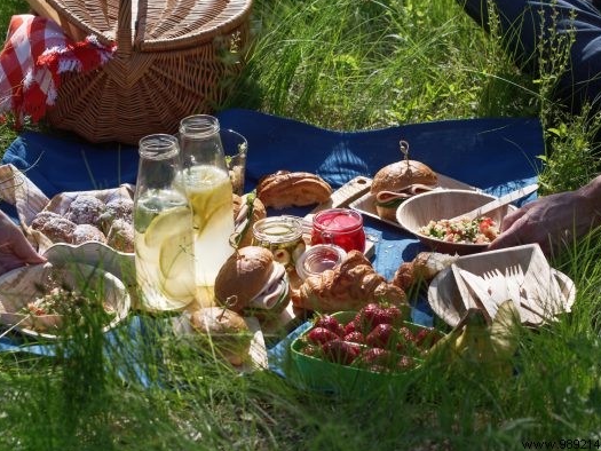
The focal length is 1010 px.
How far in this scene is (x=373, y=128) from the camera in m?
3.96

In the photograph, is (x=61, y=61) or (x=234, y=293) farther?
(x=61, y=61)

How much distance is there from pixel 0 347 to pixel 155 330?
425 millimetres

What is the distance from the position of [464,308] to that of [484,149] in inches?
45.0

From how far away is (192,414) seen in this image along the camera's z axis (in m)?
2.20

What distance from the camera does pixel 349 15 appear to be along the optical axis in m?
4.40

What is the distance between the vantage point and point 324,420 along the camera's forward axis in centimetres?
216

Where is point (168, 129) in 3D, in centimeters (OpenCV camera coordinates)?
(-49, -35, 375)

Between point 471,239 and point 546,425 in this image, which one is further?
point 471,239

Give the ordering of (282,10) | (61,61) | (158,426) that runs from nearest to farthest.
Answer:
(158,426), (61,61), (282,10)

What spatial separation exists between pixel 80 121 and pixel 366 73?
1266mm

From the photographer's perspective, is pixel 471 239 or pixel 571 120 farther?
pixel 571 120

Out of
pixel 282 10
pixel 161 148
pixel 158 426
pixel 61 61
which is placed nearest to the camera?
pixel 158 426

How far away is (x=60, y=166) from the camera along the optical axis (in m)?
3.54

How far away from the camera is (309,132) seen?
3.67 m

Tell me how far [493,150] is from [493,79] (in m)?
0.47

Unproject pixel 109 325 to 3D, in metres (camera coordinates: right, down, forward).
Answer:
(-0.43, 0.23, 2.28)

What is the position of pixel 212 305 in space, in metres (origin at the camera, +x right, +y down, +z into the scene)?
(-0.23, 0.21, 2.67)

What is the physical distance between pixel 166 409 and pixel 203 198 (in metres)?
0.65

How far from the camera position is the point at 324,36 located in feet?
14.2

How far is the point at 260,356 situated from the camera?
95.5 inches

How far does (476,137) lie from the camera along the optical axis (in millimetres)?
3612

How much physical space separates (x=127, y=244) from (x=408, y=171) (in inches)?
36.7
